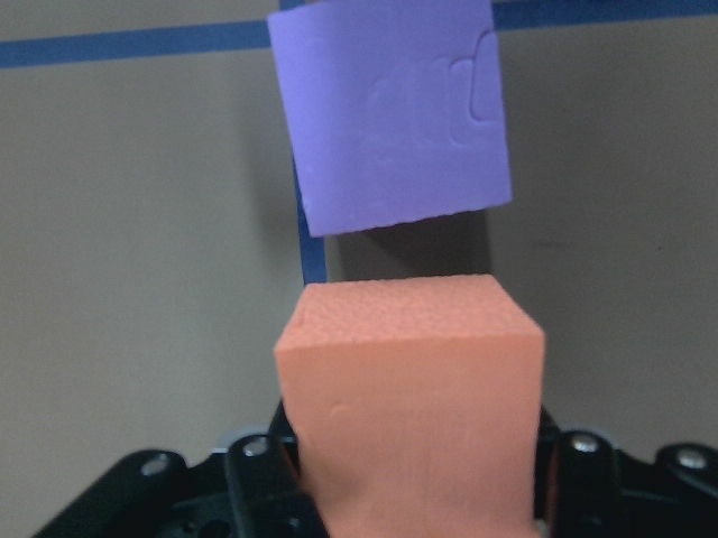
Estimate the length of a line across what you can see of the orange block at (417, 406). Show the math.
Physical size ≈ 5.6 cm
Edges: (285, 406), (539, 406)
Size in the image = 539 − 285 = 254 px
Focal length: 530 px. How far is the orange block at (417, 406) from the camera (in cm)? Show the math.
Distance from the camera = focal length × physical size ÷ size in the image = 530 × 5.6 ÷ 254 = 11.7 cm
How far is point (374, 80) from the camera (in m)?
0.138
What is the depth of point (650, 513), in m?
0.093
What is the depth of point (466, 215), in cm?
20.7
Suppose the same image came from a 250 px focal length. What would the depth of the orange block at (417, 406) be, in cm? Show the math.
Distance from the camera = focal length × physical size ÷ size in the image = 250 × 5.6 ÷ 254 = 5.5 cm
